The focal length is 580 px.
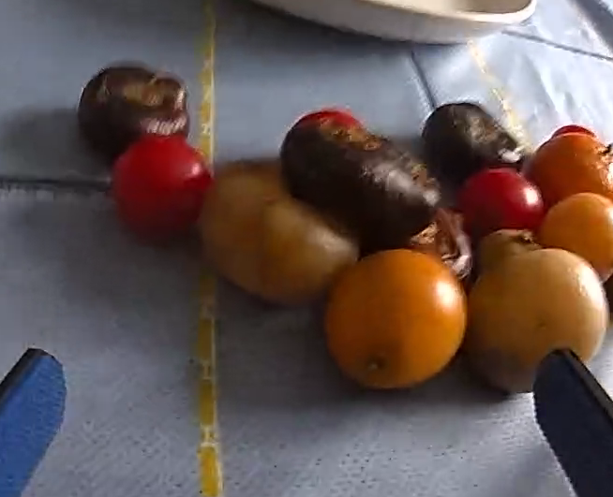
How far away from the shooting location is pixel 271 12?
0.286m

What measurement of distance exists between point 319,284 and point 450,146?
99 millimetres

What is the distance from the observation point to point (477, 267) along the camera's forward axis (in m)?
0.188

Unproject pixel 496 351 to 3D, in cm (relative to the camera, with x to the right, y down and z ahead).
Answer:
(5.4, 3.0, 15.8)

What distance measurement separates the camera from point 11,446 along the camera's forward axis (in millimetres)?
87

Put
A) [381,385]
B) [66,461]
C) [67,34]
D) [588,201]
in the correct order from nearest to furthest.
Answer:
[66,461] → [381,385] → [588,201] → [67,34]

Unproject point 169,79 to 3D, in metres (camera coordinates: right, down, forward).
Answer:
(-0.050, -0.062, 0.201)

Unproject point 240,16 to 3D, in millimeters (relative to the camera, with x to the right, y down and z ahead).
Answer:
(-34, -118, 277)

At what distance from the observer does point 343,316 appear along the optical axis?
0.484 ft

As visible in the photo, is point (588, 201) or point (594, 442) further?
point (588, 201)

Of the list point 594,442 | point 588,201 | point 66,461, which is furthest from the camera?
point 588,201

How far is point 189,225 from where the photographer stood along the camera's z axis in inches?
6.80

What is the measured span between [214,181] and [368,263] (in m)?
0.050

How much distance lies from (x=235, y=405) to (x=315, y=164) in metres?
0.069

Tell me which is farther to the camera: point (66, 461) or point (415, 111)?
point (415, 111)

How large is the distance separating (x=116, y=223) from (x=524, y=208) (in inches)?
5.56

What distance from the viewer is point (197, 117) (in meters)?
0.220

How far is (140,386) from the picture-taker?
145mm

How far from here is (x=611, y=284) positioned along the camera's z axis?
0.206 metres

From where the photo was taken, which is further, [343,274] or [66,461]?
[343,274]

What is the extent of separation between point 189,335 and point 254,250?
0.031 m

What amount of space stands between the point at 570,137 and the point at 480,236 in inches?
2.68

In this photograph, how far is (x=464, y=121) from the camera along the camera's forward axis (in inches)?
8.89
